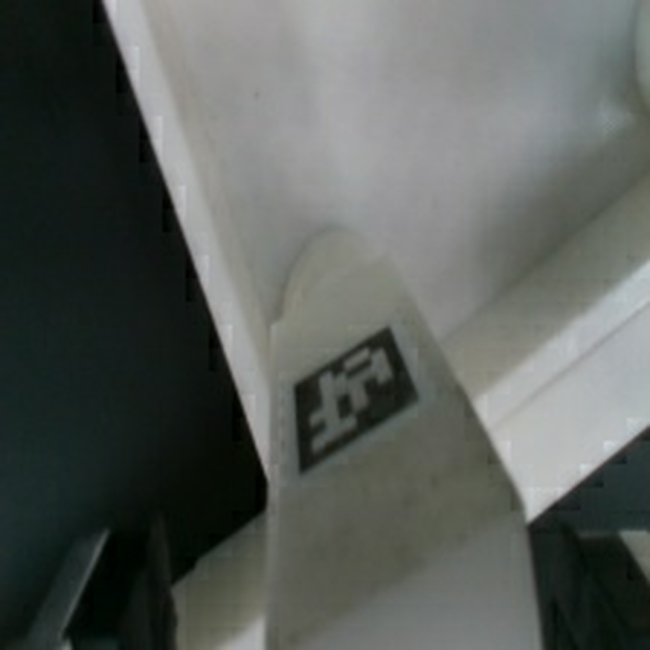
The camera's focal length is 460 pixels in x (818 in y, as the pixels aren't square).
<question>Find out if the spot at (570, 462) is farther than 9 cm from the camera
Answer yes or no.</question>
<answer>Yes.</answer>
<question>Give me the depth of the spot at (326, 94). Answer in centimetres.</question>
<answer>12.9 cm.</answer>
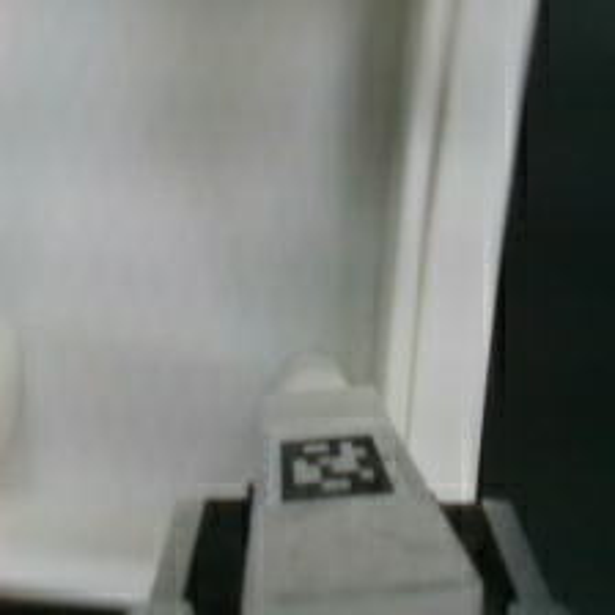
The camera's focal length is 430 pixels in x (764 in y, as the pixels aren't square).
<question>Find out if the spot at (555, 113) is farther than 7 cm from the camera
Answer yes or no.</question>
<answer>Yes.</answer>
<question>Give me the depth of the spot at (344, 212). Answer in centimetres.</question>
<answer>14.1 cm.</answer>
